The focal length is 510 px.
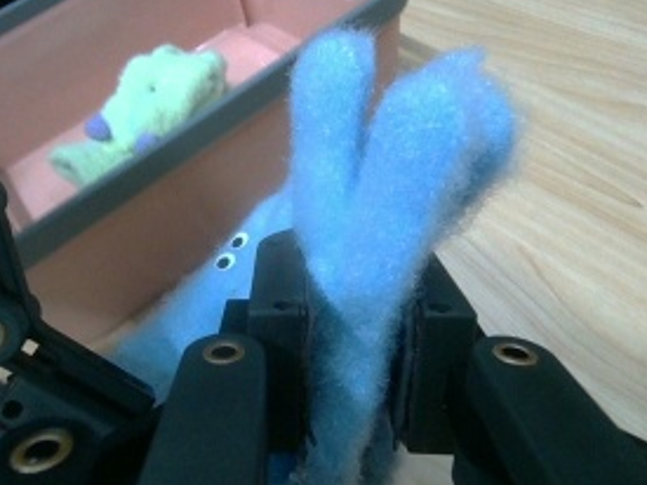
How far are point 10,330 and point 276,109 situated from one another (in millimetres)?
179

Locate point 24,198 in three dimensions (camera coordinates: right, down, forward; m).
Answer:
(-0.197, -0.029, 0.323)

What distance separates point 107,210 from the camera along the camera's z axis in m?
0.201

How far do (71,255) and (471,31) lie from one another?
0.976ft

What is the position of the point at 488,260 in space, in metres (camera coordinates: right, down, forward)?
(0.079, 0.009, 0.253)

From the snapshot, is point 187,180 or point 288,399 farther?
point 187,180

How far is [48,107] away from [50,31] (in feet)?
0.164

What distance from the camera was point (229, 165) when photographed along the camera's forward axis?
241mm

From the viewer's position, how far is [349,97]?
0.236 ft

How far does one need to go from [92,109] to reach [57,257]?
20.0 cm

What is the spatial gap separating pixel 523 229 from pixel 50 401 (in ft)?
0.774

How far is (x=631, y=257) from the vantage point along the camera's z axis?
24.3 centimetres

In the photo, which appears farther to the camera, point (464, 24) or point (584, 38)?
point (464, 24)

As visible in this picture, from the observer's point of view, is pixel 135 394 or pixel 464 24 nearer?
pixel 135 394

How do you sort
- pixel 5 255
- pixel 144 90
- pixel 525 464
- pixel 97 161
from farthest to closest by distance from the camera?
pixel 144 90 > pixel 97 161 > pixel 5 255 > pixel 525 464

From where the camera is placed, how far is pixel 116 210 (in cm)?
20.8

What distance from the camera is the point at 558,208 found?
265 millimetres

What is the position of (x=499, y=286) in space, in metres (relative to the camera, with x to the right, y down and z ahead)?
(0.081, 0.020, 0.244)

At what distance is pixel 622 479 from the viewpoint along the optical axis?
0.160 feet

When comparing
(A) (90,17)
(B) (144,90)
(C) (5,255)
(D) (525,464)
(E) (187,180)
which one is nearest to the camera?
(D) (525,464)

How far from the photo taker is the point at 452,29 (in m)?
0.364

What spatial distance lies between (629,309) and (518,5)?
240 millimetres

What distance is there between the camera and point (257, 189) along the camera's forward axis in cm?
26.7
